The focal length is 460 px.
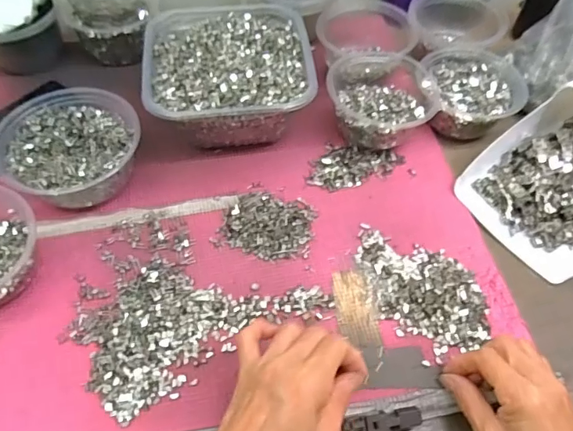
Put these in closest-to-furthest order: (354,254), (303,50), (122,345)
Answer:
(122,345) → (354,254) → (303,50)

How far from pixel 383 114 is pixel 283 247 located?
175 mm

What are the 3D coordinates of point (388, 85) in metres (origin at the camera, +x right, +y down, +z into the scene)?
(0.117, -0.149, 0.537)

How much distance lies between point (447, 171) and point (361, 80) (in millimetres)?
149

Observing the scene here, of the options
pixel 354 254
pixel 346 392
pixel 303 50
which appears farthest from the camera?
pixel 303 50

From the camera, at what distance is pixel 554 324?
418 millimetres

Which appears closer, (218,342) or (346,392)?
(346,392)

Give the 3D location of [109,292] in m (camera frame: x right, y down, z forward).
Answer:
(-0.160, 0.070, 0.418)

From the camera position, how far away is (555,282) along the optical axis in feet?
1.436

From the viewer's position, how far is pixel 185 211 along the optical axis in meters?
0.470

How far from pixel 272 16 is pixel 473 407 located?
448mm

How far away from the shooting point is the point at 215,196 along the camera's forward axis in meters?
0.484

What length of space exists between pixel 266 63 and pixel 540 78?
314 millimetres

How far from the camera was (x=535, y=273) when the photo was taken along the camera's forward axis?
1.461 ft

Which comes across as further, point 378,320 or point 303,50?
point 303,50

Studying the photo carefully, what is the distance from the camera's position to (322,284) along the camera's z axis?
1.398 feet

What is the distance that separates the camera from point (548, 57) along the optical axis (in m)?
0.547

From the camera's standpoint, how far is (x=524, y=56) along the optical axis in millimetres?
559

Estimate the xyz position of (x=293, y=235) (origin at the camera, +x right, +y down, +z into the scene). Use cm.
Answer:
(0.7, 2.0, 45.0)

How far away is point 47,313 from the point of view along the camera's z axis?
40.6cm

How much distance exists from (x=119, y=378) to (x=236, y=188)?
0.713 feet

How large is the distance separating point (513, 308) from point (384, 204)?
0.506ft
